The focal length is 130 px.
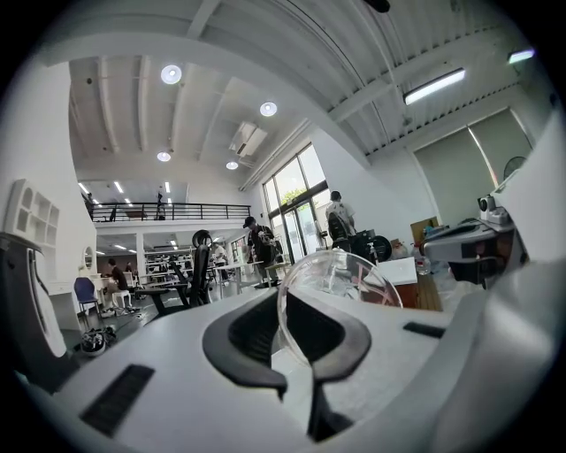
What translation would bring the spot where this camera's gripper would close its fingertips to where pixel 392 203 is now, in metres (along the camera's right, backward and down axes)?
(2.676, -2.546, -0.538)

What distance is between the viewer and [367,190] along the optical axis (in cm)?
309.4

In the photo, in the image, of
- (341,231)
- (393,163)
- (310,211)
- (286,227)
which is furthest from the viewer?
(286,227)

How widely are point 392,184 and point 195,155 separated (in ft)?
26.406

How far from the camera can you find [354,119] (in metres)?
1.797

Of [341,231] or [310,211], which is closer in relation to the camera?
[341,231]

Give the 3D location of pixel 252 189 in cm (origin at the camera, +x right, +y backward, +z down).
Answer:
(-168.4, -759.5, -201.4)

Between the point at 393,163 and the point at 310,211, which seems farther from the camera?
the point at 310,211

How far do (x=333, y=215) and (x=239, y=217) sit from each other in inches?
232.92

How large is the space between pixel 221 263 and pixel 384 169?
5.915 metres

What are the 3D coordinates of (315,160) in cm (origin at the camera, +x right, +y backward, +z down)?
(129.7, -470.1, -241.5)

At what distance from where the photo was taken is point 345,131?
188.7 cm

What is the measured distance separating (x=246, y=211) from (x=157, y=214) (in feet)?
14.725

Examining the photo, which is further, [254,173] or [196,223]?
[254,173]

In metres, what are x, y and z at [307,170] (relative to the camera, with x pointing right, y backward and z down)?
(1.038, -5.017, -2.133)

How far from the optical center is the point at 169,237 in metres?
5.291

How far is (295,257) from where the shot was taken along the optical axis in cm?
557.8

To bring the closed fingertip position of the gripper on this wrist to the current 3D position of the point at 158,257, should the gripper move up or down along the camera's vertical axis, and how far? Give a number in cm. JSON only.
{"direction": "down", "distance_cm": 149.2}

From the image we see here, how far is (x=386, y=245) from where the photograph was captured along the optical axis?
80.80 inches

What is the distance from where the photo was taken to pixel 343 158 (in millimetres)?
3517

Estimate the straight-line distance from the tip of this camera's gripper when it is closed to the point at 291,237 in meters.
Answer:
5.695

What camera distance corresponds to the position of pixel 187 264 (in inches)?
210.09

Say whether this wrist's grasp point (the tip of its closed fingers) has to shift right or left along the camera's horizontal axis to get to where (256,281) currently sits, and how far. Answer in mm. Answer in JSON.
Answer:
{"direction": "left", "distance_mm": 415}

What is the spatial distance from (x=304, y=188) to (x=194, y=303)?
508.4cm

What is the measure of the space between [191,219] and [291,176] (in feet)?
15.927

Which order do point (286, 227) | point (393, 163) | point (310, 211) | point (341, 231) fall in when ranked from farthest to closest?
point (286, 227)
point (310, 211)
point (393, 163)
point (341, 231)

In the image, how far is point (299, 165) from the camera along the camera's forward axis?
5329 mm
